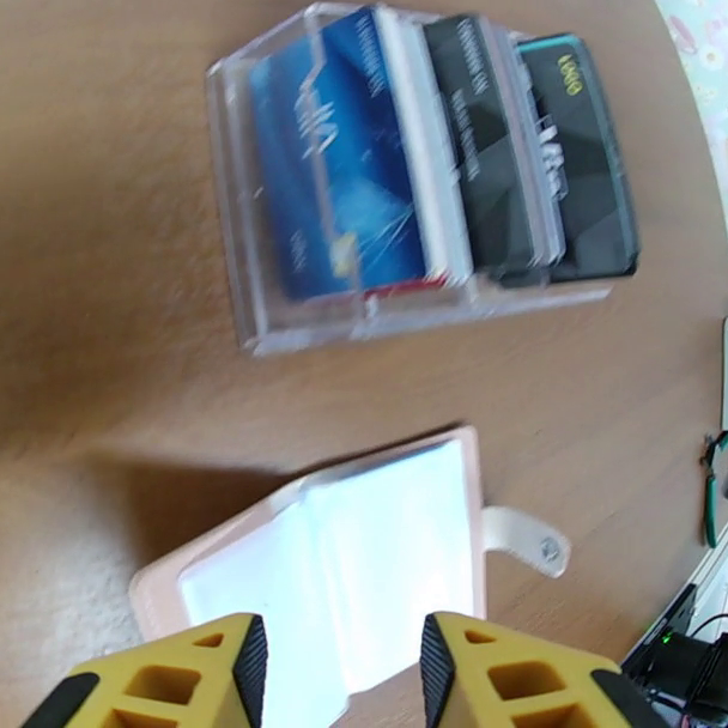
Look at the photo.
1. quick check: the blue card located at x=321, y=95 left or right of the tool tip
left
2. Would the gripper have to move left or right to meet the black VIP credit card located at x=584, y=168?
right
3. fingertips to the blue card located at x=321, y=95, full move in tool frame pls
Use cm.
left 1.1, then up 9.7, then forward 9.9
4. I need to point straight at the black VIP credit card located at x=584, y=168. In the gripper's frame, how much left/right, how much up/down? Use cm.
right 7.7, then up 8.0
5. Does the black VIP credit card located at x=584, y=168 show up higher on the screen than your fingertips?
yes
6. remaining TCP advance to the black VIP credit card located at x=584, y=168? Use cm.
10.4
